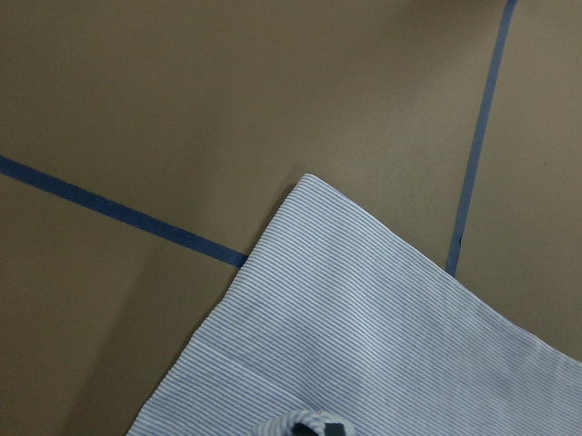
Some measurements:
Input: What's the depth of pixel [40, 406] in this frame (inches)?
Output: Approximately 9.4 in.
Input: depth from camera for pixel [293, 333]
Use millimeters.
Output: Approximately 276 mm.
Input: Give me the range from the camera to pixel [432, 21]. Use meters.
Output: Approximately 0.381 m.
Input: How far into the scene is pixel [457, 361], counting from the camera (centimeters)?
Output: Approximately 31.8 cm.
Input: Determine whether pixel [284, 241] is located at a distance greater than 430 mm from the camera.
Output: No.
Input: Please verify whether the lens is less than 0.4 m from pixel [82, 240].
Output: Yes.
